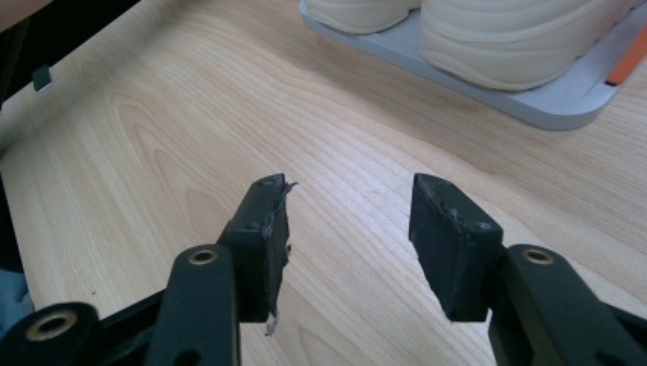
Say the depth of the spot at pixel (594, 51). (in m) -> 0.183
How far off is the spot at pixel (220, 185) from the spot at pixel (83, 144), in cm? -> 16.9
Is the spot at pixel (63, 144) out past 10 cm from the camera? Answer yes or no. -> yes
